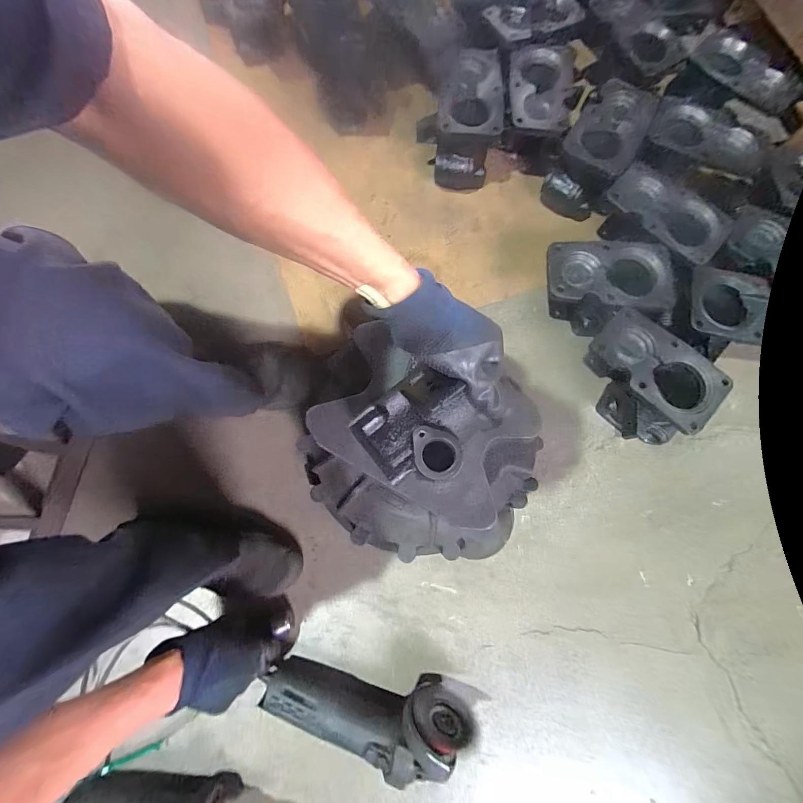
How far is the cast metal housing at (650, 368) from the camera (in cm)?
58.2
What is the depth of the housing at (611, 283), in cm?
61.8
